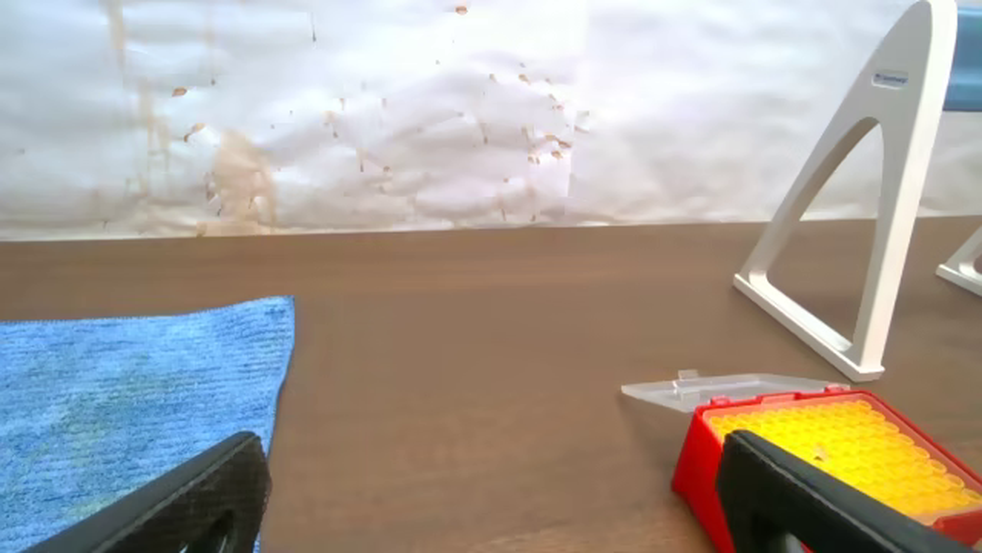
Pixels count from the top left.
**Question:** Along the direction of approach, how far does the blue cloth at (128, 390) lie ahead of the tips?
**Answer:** 19 centimeters

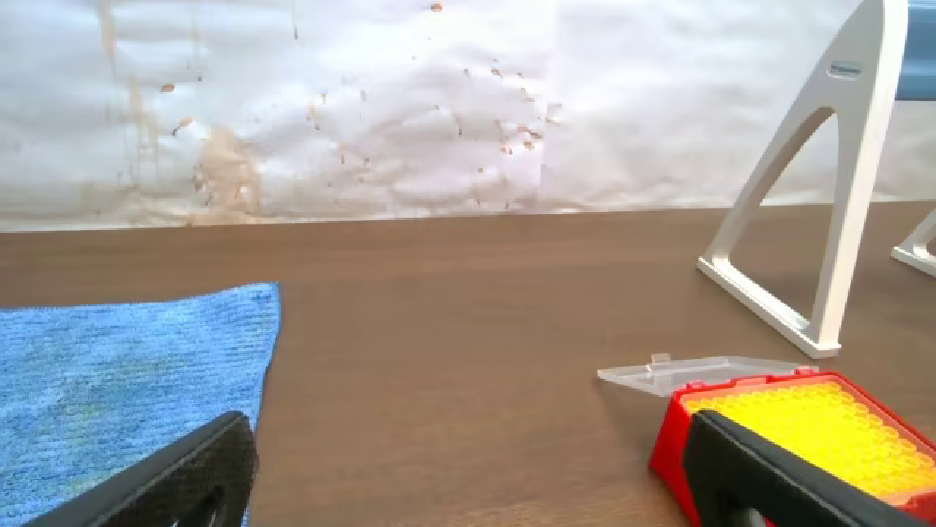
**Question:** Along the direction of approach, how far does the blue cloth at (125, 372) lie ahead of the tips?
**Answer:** 19 centimeters

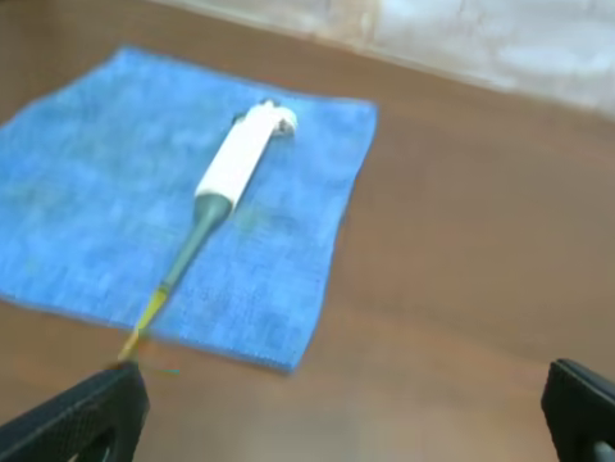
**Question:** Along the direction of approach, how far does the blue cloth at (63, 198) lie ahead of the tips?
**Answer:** 20 centimeters

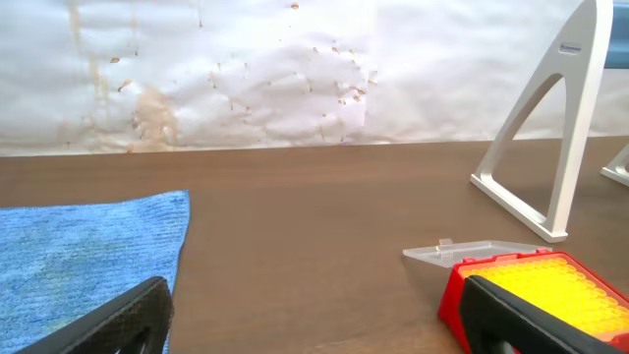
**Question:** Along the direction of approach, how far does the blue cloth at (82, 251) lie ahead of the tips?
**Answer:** 19 centimeters

